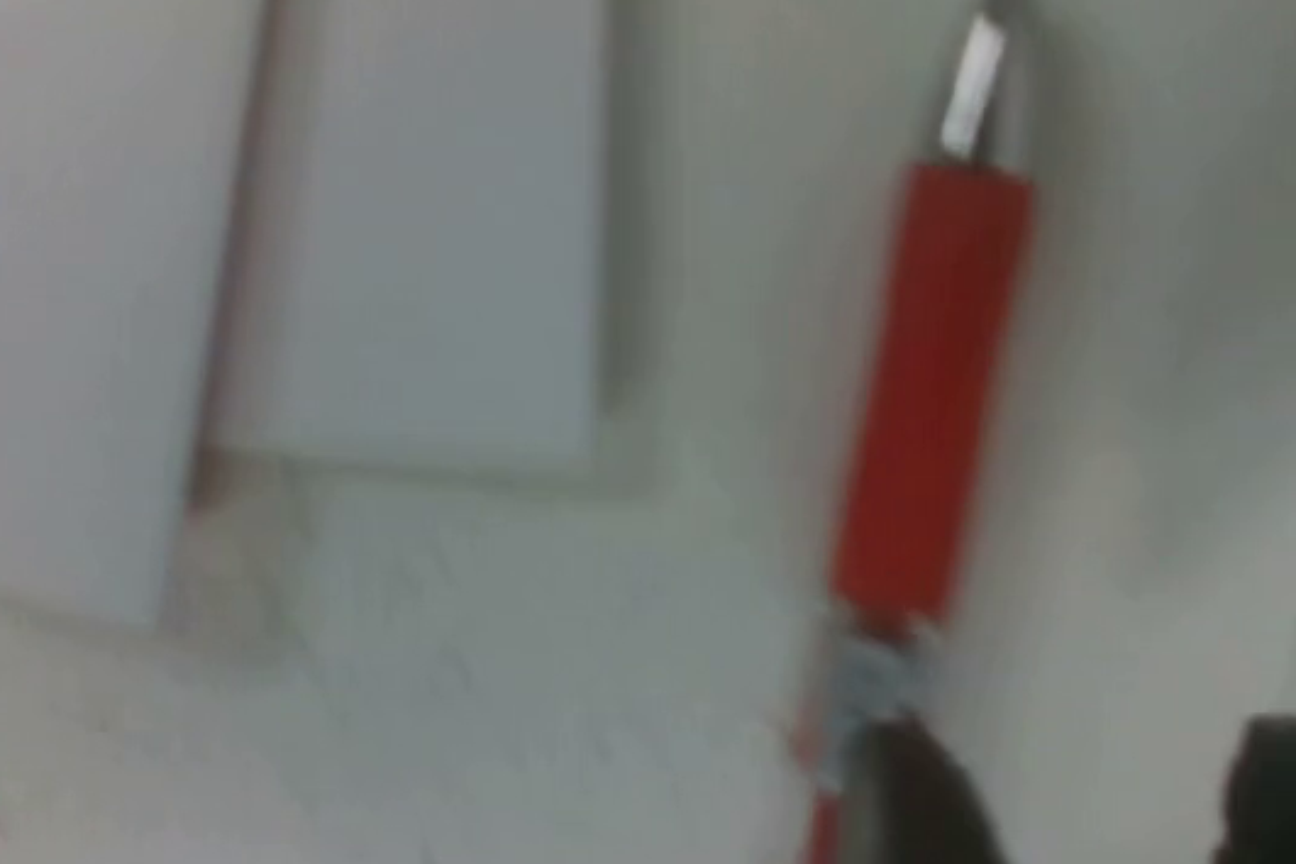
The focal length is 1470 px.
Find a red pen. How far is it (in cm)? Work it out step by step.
Pixel: (967, 213)
Opposite edges: (835, 538), (957, 562)
Span in the image = √((957 − 835)² + (562 − 538)²) = 124 px
Physical span ≈ 1.2 cm
Distance = focal length × physical span / span in the image = 1470 × 1.2 / 124 = 14.2 cm
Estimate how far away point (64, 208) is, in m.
0.151
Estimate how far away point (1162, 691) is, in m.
0.156
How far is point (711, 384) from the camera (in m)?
0.154
